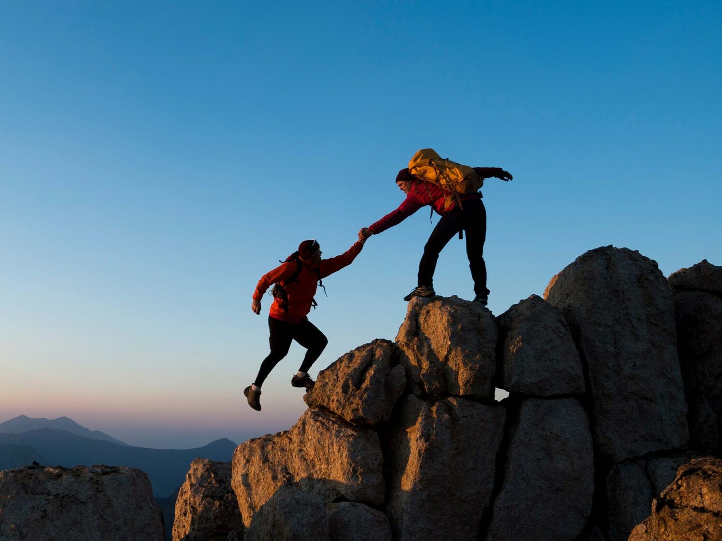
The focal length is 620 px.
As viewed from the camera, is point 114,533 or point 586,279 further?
point 586,279

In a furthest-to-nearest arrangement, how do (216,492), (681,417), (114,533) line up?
(216,492) → (681,417) → (114,533)

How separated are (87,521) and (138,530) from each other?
3.26ft

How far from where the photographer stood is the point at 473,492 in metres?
12.9

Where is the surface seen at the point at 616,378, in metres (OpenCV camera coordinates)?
(5.84, 2.46, 13.94)

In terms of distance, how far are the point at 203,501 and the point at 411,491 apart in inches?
279

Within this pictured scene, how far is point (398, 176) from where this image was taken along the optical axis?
1606cm

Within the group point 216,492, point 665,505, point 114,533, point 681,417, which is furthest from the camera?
point 216,492

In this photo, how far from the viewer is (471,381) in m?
13.2

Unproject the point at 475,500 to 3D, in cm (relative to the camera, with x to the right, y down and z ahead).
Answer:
(242, 487, 1296)

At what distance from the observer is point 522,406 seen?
13.6 meters

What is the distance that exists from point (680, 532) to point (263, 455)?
33.4 ft

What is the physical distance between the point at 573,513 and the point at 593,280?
536 centimetres

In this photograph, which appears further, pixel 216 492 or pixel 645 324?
pixel 216 492

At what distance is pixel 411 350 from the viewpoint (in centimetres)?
1413

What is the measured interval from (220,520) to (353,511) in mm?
5495

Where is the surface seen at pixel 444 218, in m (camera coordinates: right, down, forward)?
(2.10, -1.31, 15.41)

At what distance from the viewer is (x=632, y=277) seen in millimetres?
14751

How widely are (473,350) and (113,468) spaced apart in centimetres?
802

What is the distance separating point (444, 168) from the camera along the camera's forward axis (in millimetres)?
15338

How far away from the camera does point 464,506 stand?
42.2 ft

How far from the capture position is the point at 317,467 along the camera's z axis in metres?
14.0

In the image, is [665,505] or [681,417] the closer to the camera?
[665,505]
